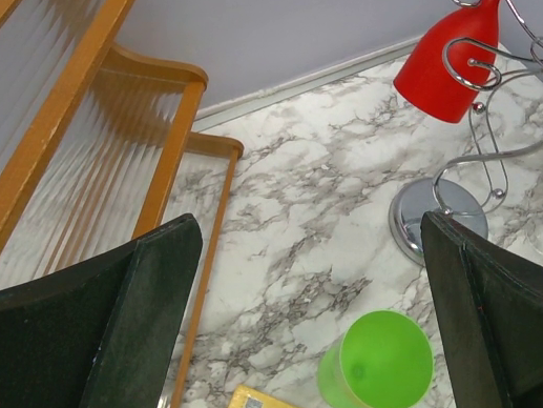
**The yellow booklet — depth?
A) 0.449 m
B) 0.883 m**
A

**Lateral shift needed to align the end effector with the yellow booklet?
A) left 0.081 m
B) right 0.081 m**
A

